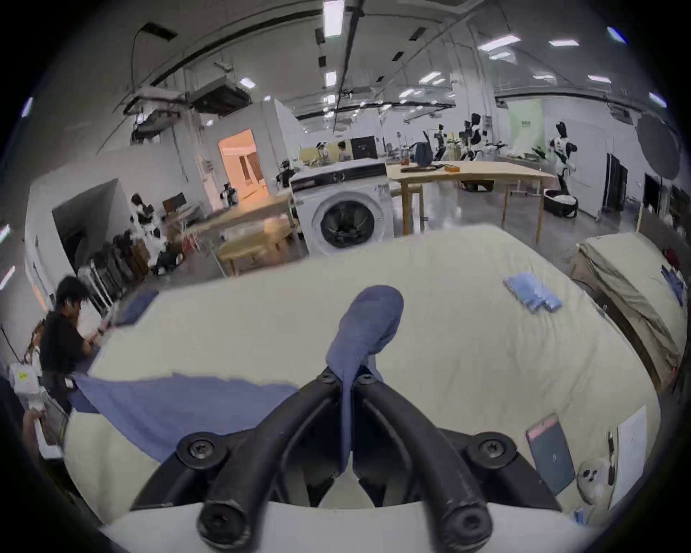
[INFO] camera depth of the surface at (217,323) (m): 0.55
[INFO] camera depth of the surface at (337,103) (m): 5.47
[INFO] camera depth of the surface at (277,314) (m): 0.55
[INFO] camera depth of the surface at (257,177) (m): 5.30
[INFO] camera depth of the surface at (420,284) (m): 0.54
[INFO] camera depth of the surface at (198,233) (m): 1.25
